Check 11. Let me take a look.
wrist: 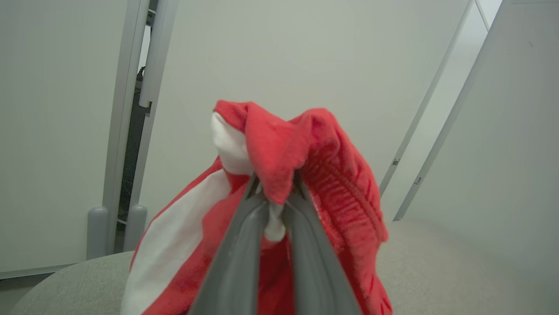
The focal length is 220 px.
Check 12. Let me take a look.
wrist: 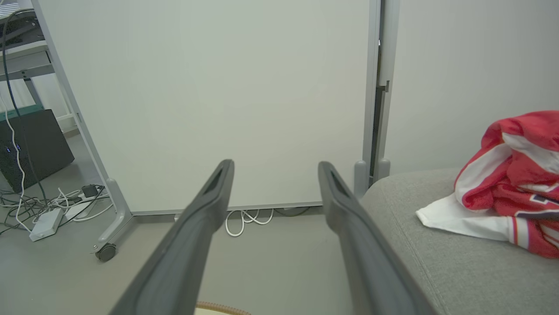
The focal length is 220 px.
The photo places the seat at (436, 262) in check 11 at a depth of fifty centimetres.
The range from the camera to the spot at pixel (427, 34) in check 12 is fifty-seven centimetres.
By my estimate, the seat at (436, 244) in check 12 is twenty-eight centimetres from the camera.
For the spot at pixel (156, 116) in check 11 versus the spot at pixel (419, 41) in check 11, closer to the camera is the spot at pixel (156, 116) in check 11.
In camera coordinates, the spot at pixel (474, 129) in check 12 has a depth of sixty-eight centimetres.
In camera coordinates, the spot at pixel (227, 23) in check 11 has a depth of forty-six centimetres.
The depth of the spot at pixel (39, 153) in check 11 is thirty-seven centimetres.
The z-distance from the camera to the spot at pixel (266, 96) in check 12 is sixty-seven centimetres.
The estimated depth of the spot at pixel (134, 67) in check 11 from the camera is forty-one centimetres.
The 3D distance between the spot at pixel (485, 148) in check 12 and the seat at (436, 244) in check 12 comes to sixteen centimetres.
